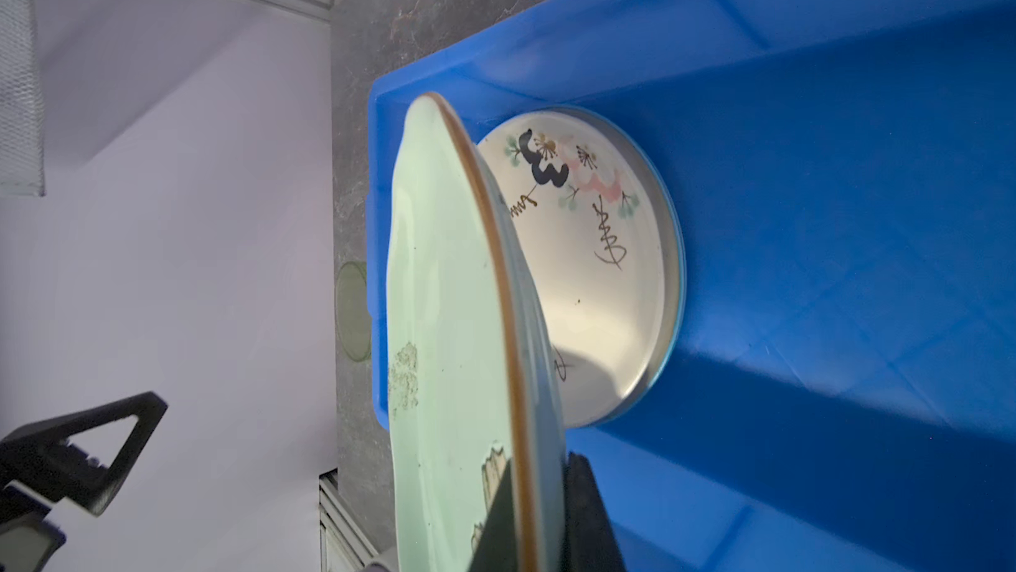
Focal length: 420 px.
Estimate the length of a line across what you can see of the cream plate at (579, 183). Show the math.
Real size: about 16.9 cm
Edges: (554, 110), (643, 392)
Size in the image = sqrt((643 - 554)^2 + (392 - 110)^2) = 296 px
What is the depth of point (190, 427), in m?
0.597
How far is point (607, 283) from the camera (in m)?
0.264
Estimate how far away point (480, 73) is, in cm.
24.8
